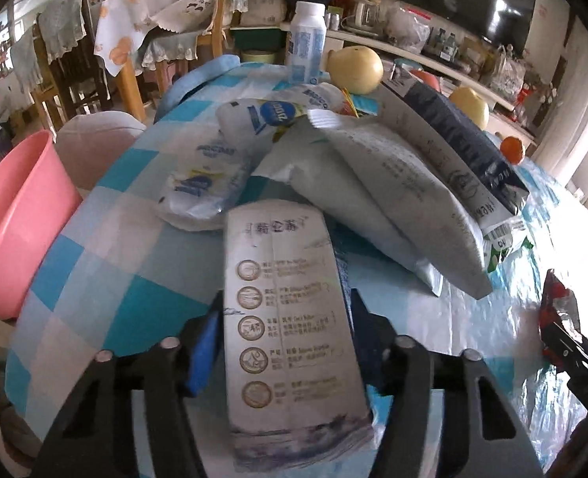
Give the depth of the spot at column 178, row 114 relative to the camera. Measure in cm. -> 23.4
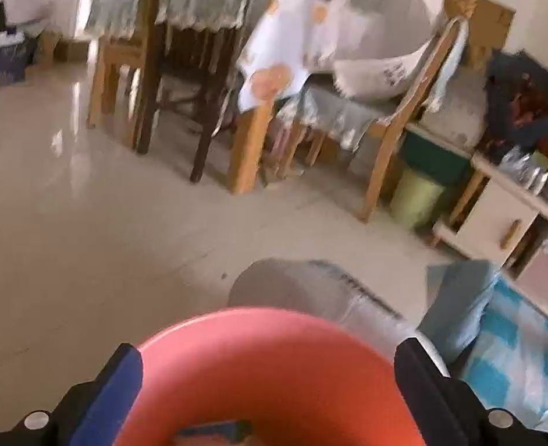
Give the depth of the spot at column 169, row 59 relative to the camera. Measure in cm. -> 121.4
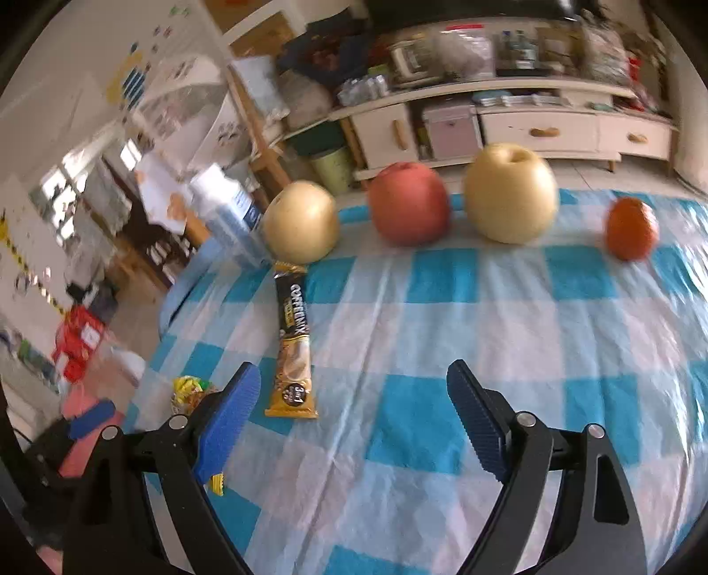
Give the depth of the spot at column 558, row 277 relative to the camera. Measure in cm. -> 15.8
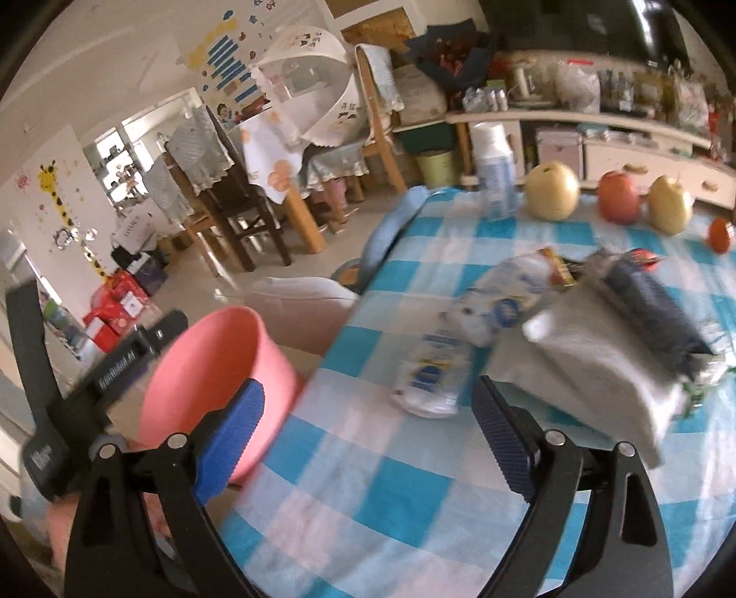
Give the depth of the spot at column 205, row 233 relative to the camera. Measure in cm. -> 181.4
